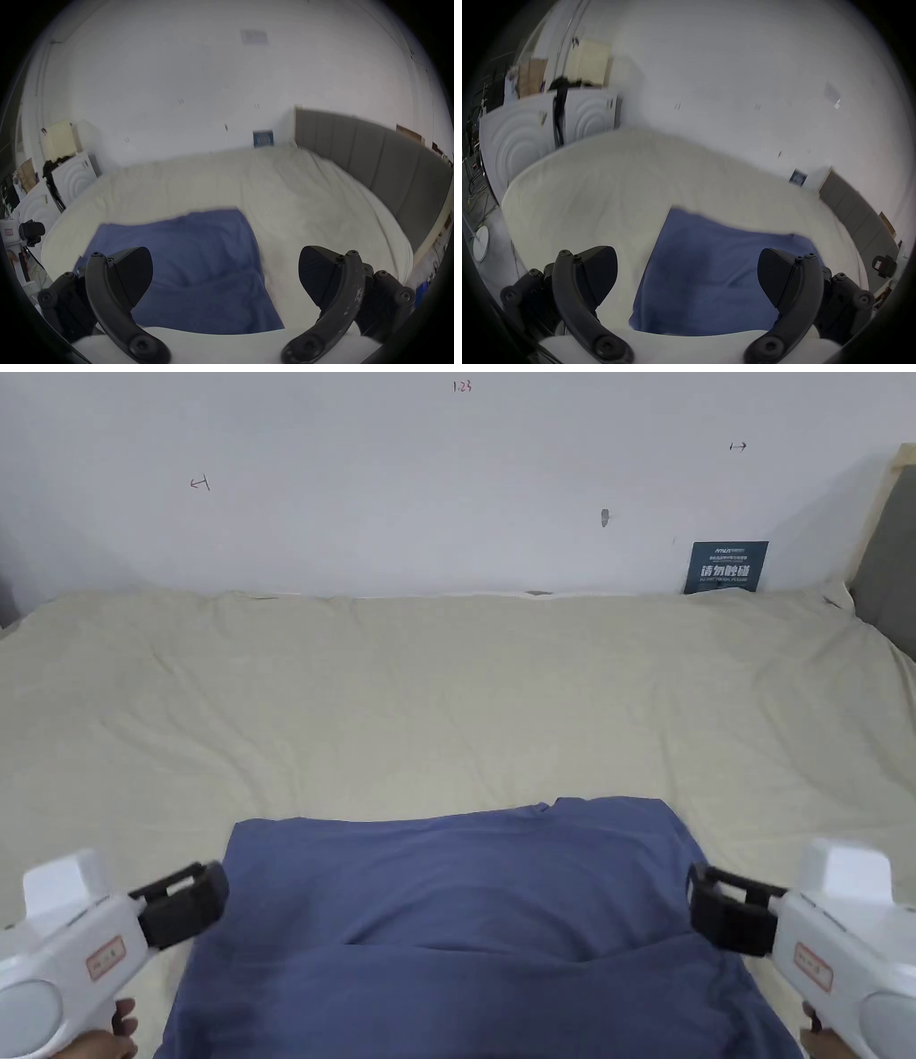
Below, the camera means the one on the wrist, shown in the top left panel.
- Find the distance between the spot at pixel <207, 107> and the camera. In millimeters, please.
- The spot at pixel <207, 107> sits about 969 mm away.
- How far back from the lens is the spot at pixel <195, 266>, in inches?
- Close to 11.8 in.
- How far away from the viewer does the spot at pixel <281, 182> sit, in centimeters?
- Depth: 56.1 cm.
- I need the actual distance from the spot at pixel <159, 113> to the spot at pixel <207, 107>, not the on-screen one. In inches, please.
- I'd say 16.6 in.
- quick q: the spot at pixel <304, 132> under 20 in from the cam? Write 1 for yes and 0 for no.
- 0
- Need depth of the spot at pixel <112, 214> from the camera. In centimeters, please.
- 48.2 cm.
